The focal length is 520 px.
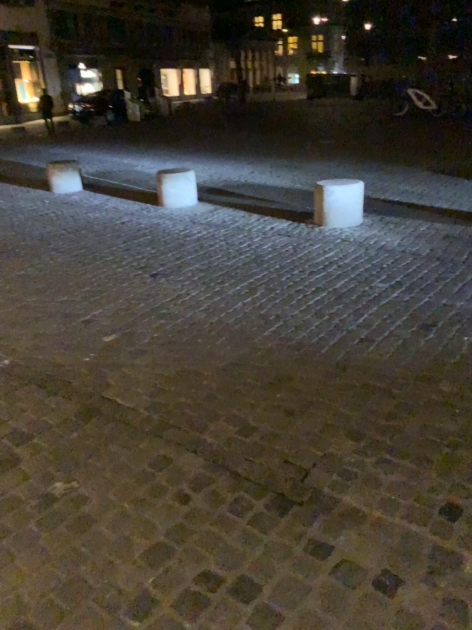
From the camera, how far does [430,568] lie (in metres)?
1.63

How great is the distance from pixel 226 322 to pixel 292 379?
0.78m

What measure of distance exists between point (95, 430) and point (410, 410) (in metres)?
1.43

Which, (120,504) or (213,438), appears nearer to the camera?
(120,504)

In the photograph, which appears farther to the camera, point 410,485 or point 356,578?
point 410,485

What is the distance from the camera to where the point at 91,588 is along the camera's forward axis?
5.25 ft

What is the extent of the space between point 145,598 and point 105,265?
3.26 m

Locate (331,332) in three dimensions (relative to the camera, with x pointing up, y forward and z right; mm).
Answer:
(-144, 3113, 578)

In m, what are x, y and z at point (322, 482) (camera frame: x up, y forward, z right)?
(-0.67, 2.00, 0.33)

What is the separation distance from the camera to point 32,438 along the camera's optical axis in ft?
7.60

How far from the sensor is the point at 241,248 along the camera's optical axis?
4.78m

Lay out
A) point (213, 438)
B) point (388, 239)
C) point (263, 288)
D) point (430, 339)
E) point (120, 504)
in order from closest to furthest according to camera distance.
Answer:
point (120, 504)
point (213, 438)
point (430, 339)
point (263, 288)
point (388, 239)

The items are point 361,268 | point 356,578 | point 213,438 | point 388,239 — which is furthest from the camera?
point 388,239

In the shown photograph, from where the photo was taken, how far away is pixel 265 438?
89.1 inches

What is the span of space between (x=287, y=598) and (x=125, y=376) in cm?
152

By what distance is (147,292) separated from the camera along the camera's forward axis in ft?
12.6

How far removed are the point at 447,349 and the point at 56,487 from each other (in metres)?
2.08

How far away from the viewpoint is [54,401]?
260 cm

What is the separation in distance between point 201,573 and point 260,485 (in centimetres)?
45

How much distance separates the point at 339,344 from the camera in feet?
9.73

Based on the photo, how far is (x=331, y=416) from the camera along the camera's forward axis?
2.38 meters

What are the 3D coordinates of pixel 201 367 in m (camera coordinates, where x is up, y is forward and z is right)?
(-0.32, 2.83, -0.18)
